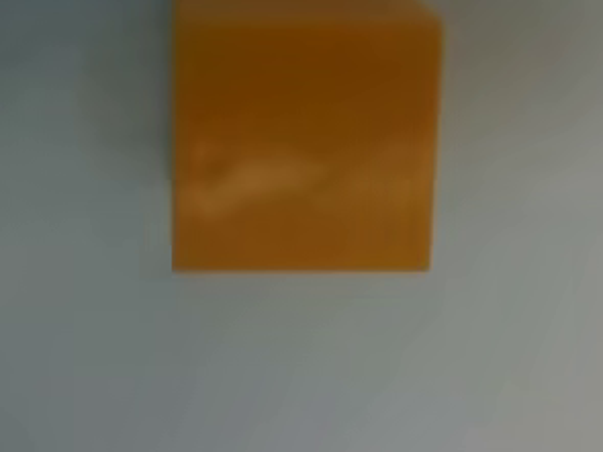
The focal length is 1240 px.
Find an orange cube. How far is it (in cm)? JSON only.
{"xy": [305, 123], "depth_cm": 18.3}
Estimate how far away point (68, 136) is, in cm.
22.0
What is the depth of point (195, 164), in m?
0.184
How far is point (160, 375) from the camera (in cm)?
23.1
